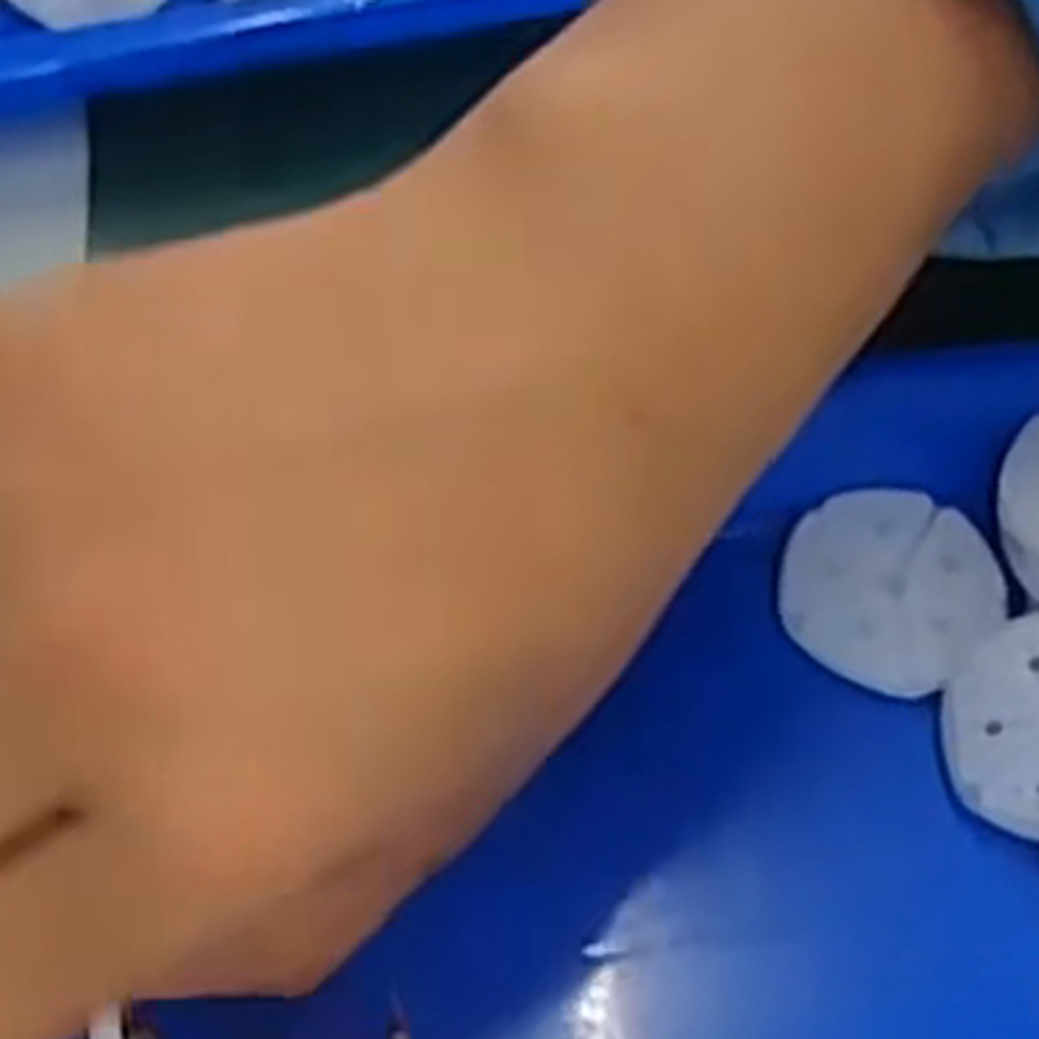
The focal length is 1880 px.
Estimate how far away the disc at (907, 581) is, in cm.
32.9
